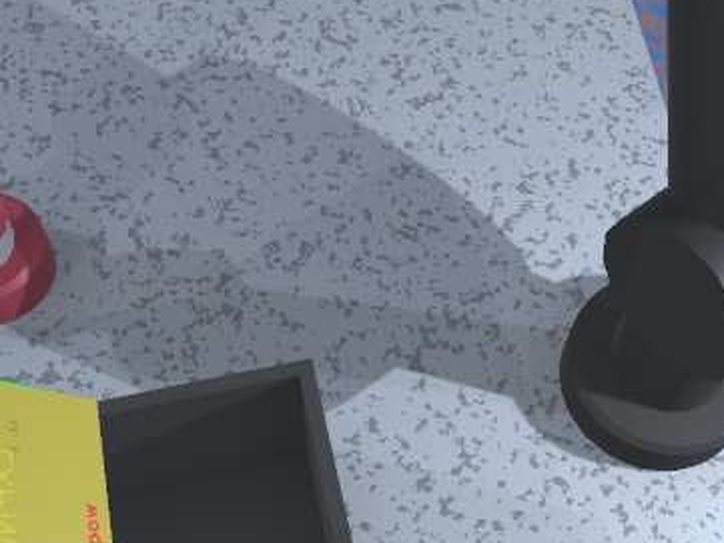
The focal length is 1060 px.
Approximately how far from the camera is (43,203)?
2.145ft

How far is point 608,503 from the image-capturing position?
56.8 centimetres

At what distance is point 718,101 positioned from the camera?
0.379 metres

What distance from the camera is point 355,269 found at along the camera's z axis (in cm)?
63.5

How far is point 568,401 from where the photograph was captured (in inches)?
22.99

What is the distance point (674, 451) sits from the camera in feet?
1.799

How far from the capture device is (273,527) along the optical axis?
558 mm
